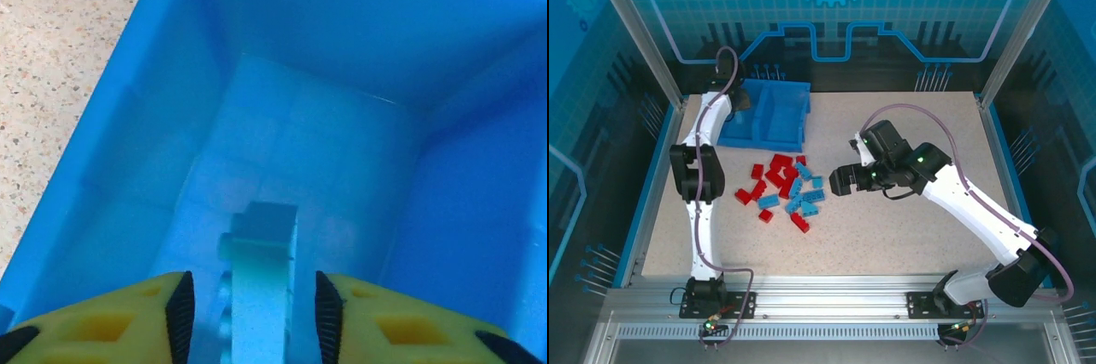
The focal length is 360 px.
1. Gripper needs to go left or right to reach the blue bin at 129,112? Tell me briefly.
Left for the blue bin at 129,112.
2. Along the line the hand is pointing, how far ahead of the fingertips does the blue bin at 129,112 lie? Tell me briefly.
Around 53 mm forward.
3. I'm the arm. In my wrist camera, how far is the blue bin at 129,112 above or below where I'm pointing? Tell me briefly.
29 mm up in the tool frame.
